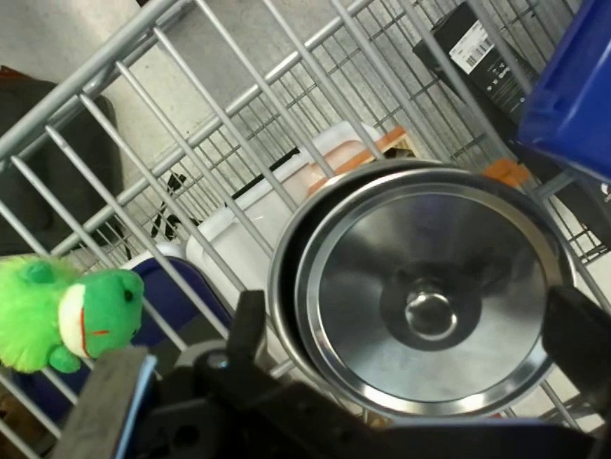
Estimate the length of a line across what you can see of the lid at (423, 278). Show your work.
Physical size: about 9.8 cm
Edge pixels: (376, 410), (463, 171)
Size in pixels = sqrt((463 - 376)^2 + (410 - 171)^2) = 254 px
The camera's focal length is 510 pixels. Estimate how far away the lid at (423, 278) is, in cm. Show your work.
Depth = focal length * physical size / size in pixels = 510 * 9.8 / 254 = 19.7 cm
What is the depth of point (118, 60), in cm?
20.2
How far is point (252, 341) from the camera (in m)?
0.13
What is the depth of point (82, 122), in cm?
82.7
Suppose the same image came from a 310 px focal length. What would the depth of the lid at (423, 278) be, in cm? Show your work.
Depth = focal length * physical size / size in pixels = 310 * 9.8 / 254 = 12.0 cm
